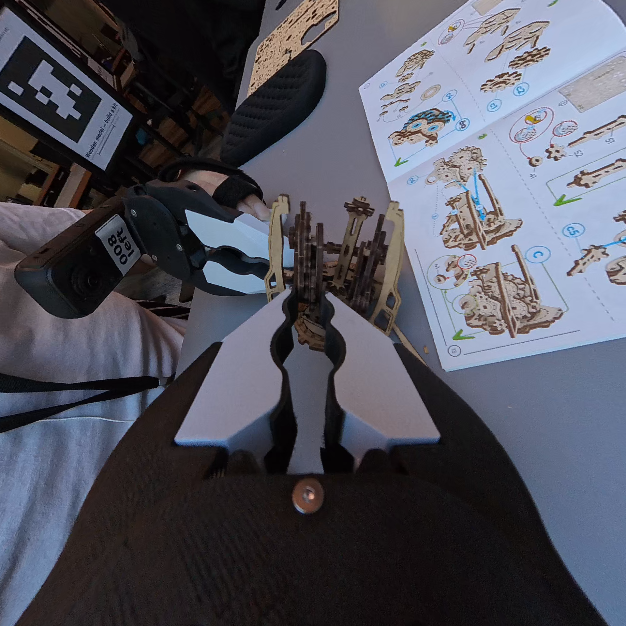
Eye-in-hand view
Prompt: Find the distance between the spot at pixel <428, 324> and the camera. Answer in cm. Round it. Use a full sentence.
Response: Seen from the camera, the spot at pixel <428, 324> lies at a depth of 16 centimetres.

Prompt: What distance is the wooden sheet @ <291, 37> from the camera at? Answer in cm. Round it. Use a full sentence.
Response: The wooden sheet @ <291, 37> lies at roughly 43 centimetres from the camera.

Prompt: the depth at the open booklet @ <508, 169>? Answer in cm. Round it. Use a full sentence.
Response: The open booklet @ <508, 169> lies at roughly 16 centimetres from the camera.

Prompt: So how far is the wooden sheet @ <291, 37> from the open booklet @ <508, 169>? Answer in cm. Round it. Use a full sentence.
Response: The segment joining the wooden sheet @ <291, 37> and the open booklet @ <508, 169> has a length of 48 centimetres.

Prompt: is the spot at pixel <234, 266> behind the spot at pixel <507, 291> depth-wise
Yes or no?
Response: yes

